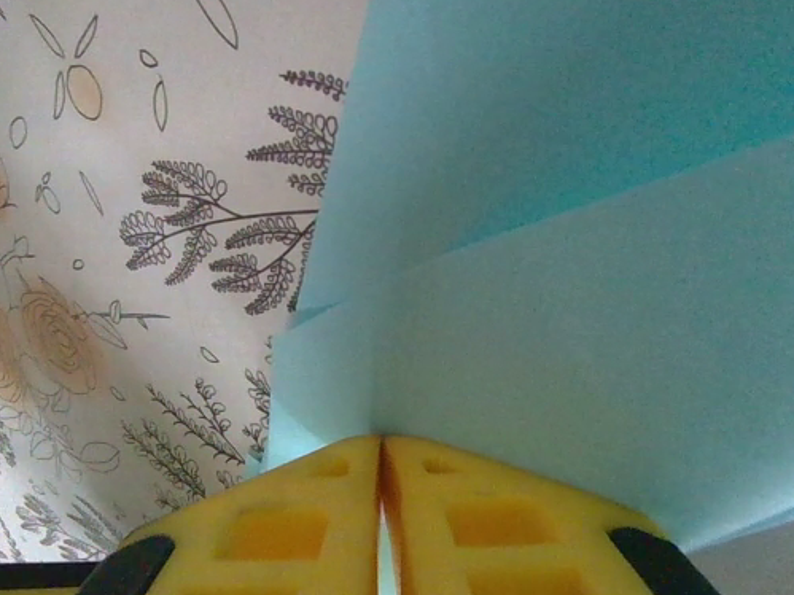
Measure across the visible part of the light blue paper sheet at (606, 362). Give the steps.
Actual size ≈ 3.6 cm
Endpoints: (556, 217), (663, 525)
Size in the image = √((663 - 556)² + (525 - 217)²) = 326 px
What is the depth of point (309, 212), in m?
0.084
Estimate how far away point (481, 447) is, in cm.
8.0
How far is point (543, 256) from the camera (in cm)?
6.6
